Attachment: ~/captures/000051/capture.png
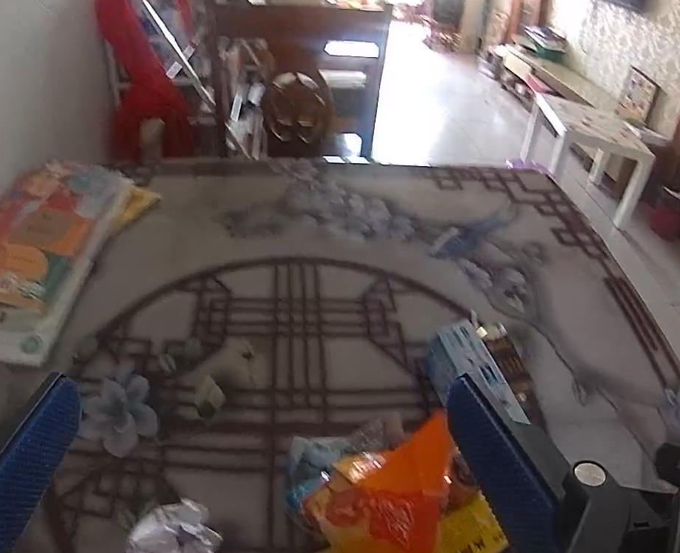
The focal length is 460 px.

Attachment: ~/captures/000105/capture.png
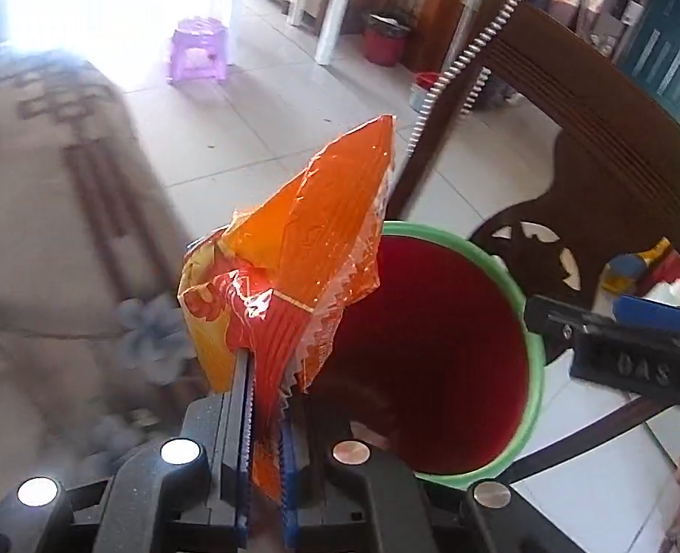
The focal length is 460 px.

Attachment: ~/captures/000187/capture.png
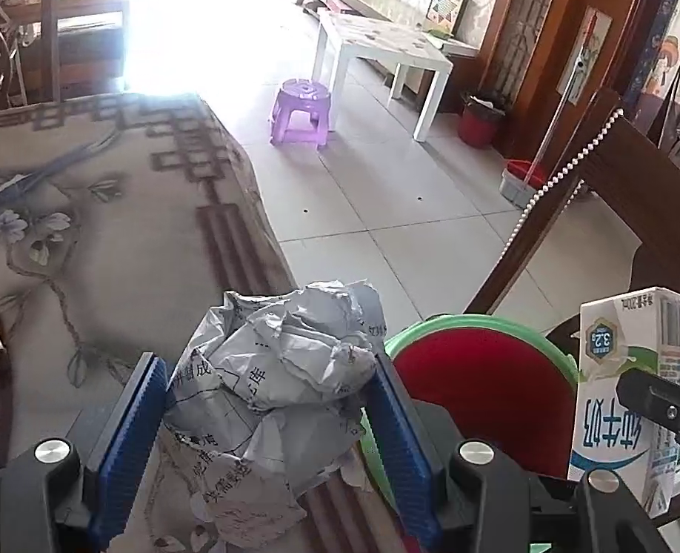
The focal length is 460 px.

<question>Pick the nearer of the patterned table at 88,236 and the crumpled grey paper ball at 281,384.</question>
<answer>crumpled grey paper ball</answer>
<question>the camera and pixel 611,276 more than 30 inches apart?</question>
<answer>Yep.</answer>
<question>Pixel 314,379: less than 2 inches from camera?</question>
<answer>Nope.</answer>
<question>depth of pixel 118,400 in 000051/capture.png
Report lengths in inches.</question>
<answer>13.7</answer>
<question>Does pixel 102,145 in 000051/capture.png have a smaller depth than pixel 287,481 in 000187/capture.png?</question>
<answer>Nope.</answer>
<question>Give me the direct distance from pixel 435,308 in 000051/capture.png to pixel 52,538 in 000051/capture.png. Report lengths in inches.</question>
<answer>16.2</answer>
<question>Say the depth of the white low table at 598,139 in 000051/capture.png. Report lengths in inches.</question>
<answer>71.9</answer>
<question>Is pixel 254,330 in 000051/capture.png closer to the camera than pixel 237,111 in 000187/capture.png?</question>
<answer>Yep.</answer>
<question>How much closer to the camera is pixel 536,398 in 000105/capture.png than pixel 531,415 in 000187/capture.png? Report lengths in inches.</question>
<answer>4.1</answer>
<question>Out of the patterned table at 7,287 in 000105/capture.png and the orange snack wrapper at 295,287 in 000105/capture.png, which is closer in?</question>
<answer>orange snack wrapper</answer>
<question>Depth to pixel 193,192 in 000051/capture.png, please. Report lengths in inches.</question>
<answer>23.6</answer>
